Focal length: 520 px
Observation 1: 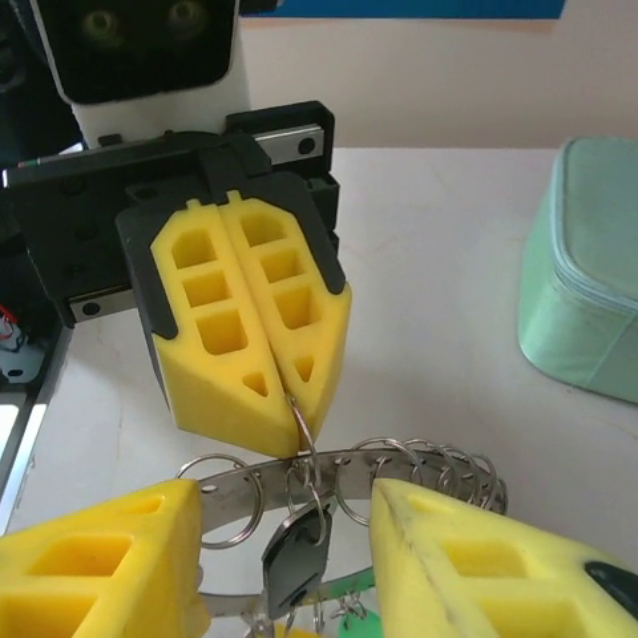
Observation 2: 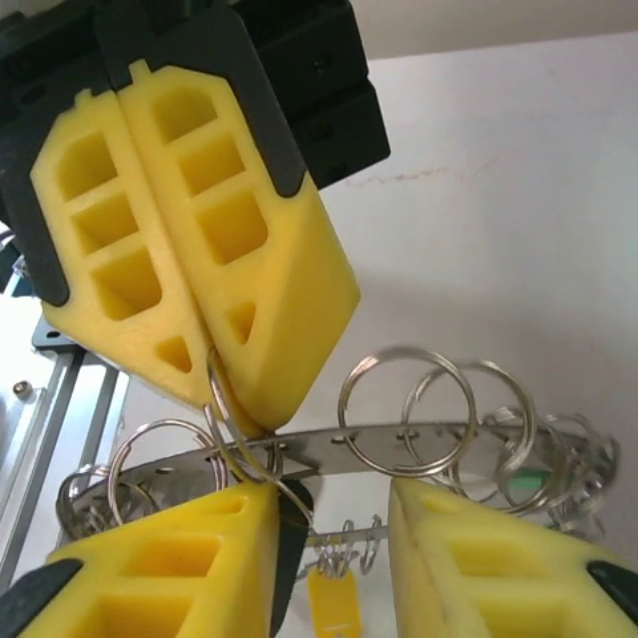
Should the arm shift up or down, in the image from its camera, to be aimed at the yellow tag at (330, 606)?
down
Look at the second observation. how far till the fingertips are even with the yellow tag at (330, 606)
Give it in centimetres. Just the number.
9.1
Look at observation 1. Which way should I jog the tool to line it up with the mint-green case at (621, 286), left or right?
right
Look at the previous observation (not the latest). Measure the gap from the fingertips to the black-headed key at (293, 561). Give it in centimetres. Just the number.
3.1
